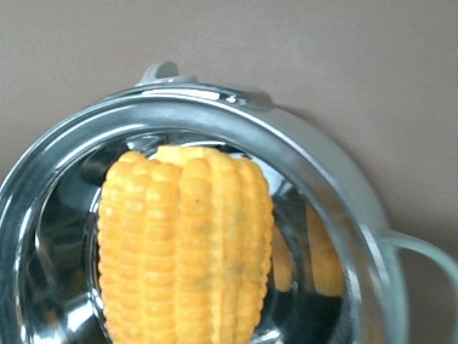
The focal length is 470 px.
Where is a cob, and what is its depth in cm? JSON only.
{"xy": [185, 221], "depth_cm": 12.8}
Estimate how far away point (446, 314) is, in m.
0.329
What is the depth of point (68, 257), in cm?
29.8
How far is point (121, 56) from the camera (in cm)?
38.1
